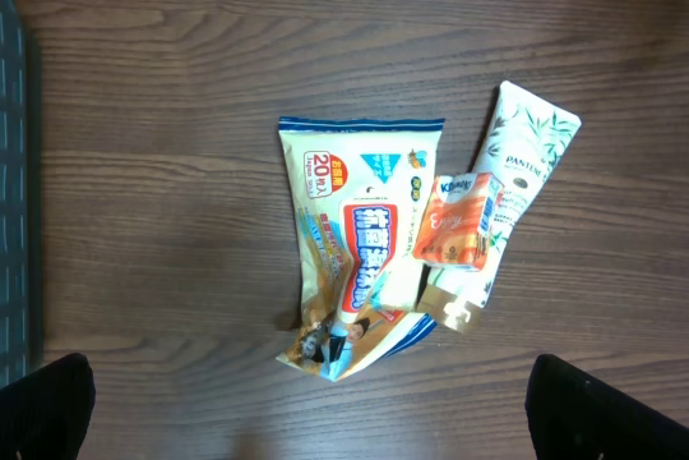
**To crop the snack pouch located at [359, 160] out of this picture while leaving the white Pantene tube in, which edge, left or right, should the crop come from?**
left

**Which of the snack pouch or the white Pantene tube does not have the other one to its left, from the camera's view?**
the snack pouch

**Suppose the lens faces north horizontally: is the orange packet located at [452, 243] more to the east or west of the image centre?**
east

